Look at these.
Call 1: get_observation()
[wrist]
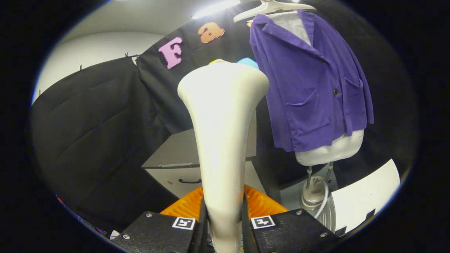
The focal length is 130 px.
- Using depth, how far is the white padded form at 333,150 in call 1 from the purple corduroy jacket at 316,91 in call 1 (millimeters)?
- Around 282mm
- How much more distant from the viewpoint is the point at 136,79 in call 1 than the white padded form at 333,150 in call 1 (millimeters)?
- Around 645mm
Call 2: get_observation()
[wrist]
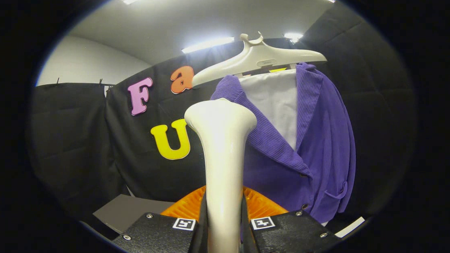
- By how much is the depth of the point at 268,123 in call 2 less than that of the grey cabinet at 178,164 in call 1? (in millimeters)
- 172mm
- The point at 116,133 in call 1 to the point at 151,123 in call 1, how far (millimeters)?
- Around 378mm
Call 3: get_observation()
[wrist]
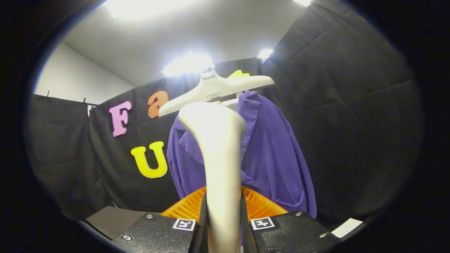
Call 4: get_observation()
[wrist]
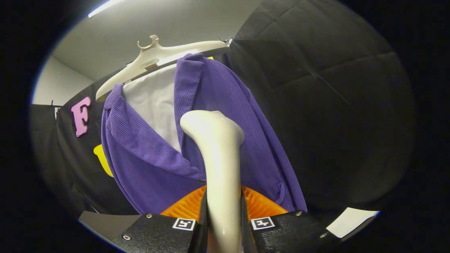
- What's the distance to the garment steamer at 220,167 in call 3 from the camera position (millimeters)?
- Around 107mm
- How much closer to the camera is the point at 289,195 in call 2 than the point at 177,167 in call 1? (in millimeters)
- 173mm
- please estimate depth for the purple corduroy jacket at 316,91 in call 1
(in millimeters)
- Around 358mm
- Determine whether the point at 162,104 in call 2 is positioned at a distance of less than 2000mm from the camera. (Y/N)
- Y
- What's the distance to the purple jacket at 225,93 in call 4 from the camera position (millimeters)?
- Around 222mm
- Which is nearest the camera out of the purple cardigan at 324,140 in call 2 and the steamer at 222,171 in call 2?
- The steamer
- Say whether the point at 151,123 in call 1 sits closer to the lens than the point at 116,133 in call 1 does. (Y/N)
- N
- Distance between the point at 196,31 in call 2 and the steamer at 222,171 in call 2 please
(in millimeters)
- Around 2811mm
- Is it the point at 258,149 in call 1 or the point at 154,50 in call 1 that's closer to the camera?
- The point at 258,149 in call 1
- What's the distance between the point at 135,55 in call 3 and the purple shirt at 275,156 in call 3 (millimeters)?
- Around 2687mm
